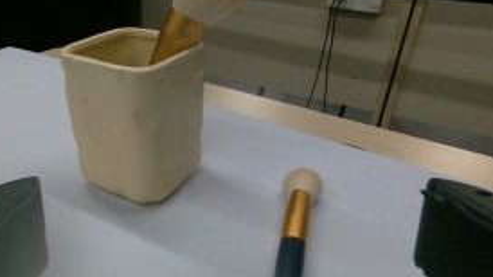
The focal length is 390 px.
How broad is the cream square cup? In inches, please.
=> 3.7 in
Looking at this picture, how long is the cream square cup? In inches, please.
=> 5.3 in
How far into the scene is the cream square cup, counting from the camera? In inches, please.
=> 9.5 in
